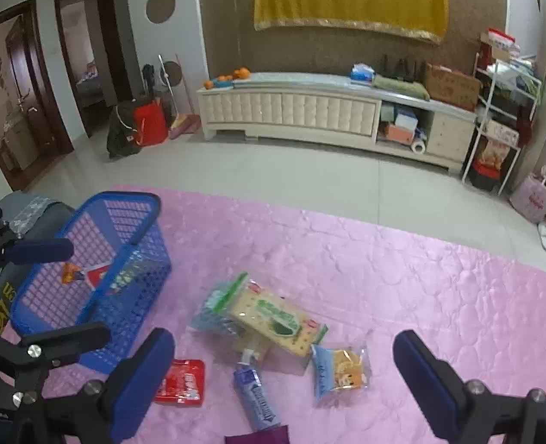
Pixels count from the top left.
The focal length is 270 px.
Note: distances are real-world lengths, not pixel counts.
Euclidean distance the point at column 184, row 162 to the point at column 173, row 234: 1.21 m.
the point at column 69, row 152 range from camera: 2.16 m.
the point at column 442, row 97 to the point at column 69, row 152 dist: 3.27 m.
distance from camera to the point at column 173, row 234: 0.46 m.
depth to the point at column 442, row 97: 1.11 m.
